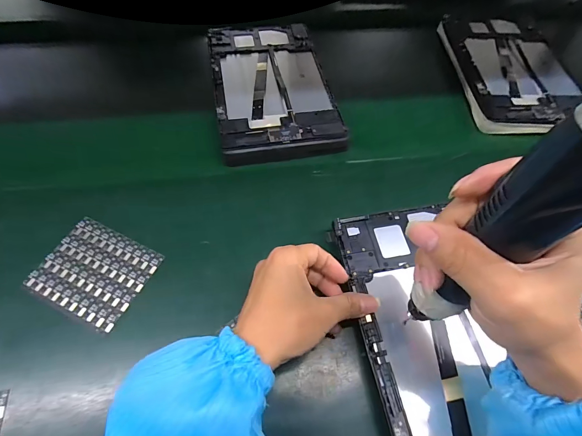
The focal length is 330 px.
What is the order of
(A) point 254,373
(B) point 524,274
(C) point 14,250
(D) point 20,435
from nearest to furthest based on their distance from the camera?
1. (B) point 524,274
2. (A) point 254,373
3. (D) point 20,435
4. (C) point 14,250

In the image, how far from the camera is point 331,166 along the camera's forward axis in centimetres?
38.9

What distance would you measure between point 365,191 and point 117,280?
26.9 cm

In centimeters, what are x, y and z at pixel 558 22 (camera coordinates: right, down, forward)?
(79.5, -58.1, 97.6)

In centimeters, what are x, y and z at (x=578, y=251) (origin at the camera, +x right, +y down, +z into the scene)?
(13.8, 1.6, 15.8)

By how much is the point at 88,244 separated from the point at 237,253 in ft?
0.48

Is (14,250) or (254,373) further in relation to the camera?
(14,250)

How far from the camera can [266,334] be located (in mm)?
215

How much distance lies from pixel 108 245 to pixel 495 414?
1.132ft

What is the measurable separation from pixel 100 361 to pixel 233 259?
5.49 inches

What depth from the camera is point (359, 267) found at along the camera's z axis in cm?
30.0

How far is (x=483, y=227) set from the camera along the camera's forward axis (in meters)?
0.16

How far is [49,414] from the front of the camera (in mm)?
250

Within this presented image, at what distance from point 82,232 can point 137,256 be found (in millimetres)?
66

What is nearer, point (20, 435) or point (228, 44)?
point (20, 435)

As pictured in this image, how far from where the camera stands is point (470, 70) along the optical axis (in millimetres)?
459

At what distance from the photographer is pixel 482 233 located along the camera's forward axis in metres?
0.17

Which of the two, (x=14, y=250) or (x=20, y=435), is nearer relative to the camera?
(x=20, y=435)

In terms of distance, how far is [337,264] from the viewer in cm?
29.0

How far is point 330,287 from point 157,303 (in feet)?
0.52

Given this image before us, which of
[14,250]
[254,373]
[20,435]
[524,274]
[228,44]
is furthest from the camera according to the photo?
[228,44]

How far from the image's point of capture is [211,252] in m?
0.33

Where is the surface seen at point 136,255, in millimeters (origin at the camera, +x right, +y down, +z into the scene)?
(-151, 36, 320)
